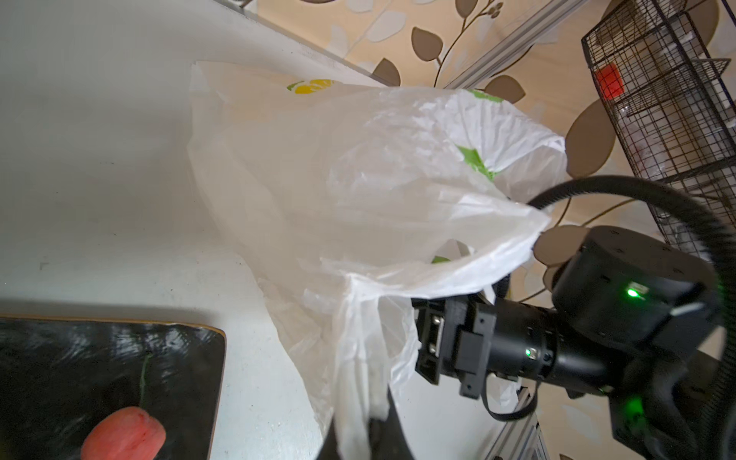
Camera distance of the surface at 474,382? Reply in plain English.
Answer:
The surface at 474,382 has a depth from the camera of 17.5 centimetres.
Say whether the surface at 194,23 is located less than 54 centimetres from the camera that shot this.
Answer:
Yep
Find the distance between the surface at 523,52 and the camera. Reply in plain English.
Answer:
The picture puts the surface at 523,52 at a depth of 58.5 centimetres.
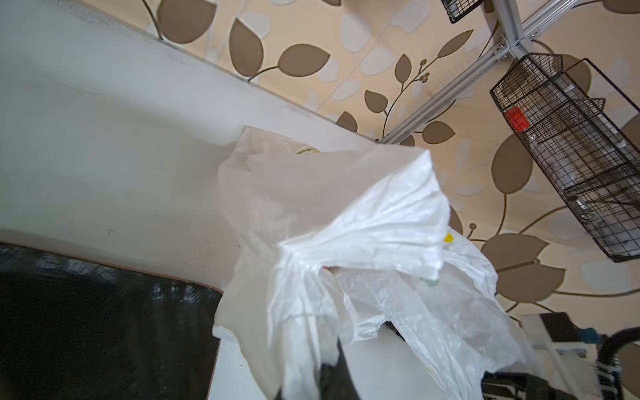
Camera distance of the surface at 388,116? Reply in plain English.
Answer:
The surface at 388,116 has a depth from the camera of 70.9 centimetres.
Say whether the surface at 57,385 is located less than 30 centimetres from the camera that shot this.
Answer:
Yep
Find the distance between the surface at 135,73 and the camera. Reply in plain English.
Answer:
The picture puts the surface at 135,73 at a depth of 31.3 centimetres.
